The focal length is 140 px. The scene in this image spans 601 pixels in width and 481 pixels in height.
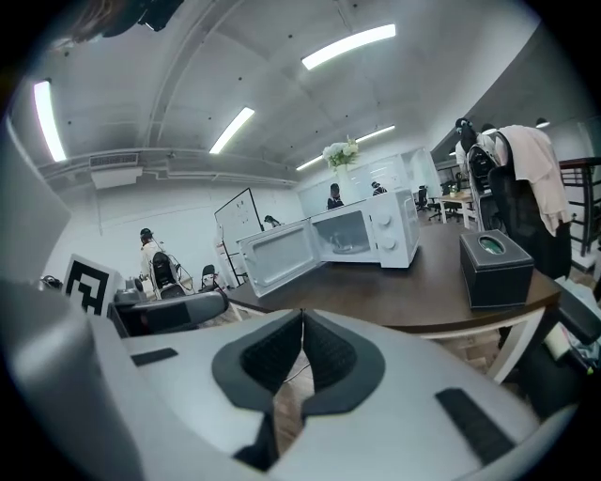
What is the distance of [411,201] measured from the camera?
1.566 feet

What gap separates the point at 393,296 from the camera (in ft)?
1.024

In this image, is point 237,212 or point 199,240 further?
point 199,240

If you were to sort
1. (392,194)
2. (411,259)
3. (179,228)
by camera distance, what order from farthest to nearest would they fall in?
1. (179,228)
2. (411,259)
3. (392,194)

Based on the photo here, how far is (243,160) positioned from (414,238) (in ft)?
15.390

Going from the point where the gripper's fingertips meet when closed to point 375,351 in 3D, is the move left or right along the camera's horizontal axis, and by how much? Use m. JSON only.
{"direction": "right", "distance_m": 0.042}

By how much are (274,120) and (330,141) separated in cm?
225.1

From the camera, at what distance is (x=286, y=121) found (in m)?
3.222

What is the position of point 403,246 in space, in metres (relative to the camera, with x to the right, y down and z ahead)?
(0.302, 0.021, 0.377)

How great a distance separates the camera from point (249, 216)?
2041 mm

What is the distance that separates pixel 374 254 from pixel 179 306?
0.548 m

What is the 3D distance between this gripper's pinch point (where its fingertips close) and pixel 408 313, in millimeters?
287

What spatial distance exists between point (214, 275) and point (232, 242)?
78.7cm

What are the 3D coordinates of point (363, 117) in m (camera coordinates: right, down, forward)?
(2.008, -4.039, 3.634)

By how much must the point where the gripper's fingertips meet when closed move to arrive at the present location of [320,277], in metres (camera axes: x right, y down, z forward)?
(0.080, 0.107, 0.474)

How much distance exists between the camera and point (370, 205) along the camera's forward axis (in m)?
0.423

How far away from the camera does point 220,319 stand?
1828 millimetres

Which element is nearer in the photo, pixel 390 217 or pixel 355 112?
pixel 390 217

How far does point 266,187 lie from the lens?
487.0cm

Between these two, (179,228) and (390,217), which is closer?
(390,217)

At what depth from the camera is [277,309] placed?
43.1 centimetres

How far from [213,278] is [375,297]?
288.0cm

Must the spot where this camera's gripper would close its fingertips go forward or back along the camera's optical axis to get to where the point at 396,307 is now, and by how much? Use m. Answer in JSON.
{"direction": "forward", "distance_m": 0.167}

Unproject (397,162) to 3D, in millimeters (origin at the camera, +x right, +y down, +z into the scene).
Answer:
(3304, -2683, 4075)

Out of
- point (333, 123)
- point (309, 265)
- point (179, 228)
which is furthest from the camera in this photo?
point (333, 123)

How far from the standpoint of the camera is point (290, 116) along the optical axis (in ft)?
10.092

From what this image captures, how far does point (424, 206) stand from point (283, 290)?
19.493 ft
